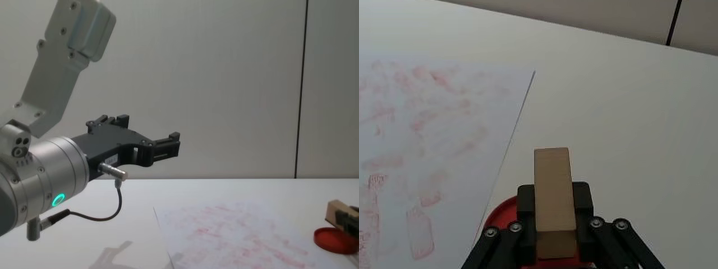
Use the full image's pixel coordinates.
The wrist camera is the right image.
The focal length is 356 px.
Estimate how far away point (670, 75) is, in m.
0.370
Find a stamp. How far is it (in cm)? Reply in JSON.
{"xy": [554, 197], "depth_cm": 15.6}
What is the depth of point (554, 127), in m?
0.294
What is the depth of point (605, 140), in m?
0.287
